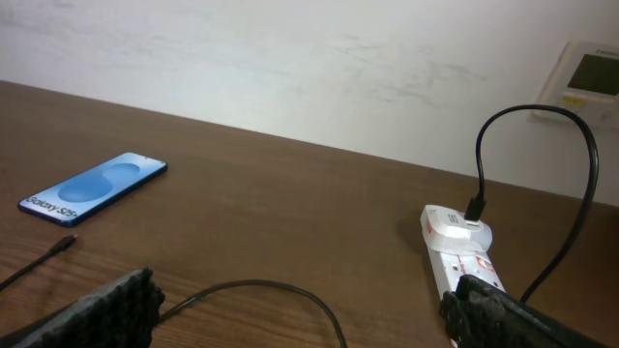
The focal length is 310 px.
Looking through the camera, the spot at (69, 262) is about 293 mm away.
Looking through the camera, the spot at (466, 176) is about 616 mm away.
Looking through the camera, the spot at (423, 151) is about 611 mm away.
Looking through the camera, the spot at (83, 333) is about 65 mm away.
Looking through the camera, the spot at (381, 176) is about 557 mm away.
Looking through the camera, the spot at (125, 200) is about 385 mm away.
